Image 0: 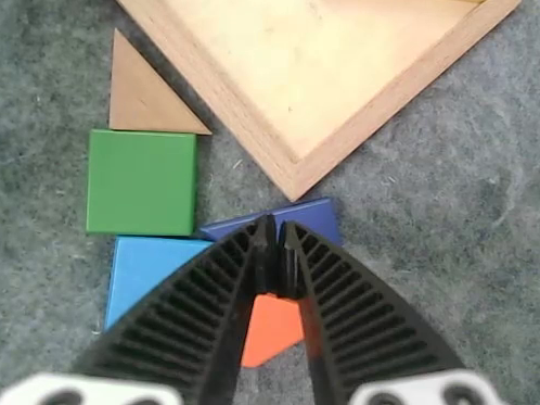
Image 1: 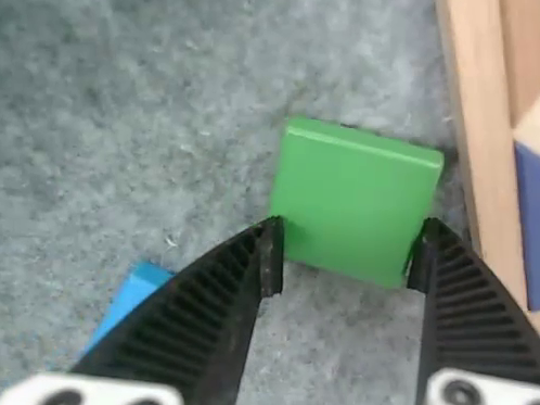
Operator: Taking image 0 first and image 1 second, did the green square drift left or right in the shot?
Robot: right
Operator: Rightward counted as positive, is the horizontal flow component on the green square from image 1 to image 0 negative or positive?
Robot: negative
